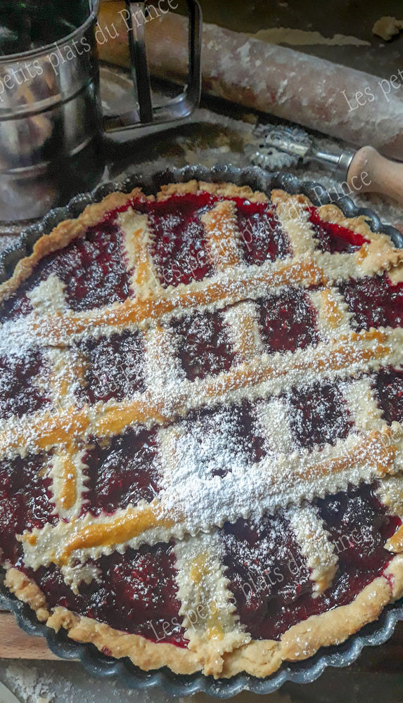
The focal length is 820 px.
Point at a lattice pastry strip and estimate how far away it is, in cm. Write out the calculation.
Position in the image: (207, 601)
Edge pixels: (195, 538), (219, 671)
Span in the image = √((219 - 195)² + (671 - 538)²) = 135 px
Physical span ≈ 7.2 cm
Depth = focal length · physical span / span in the image = 820 · 7.2 / 135 = 43.7 cm
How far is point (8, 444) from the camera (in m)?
0.46
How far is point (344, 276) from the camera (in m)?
0.52
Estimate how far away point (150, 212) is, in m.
0.54
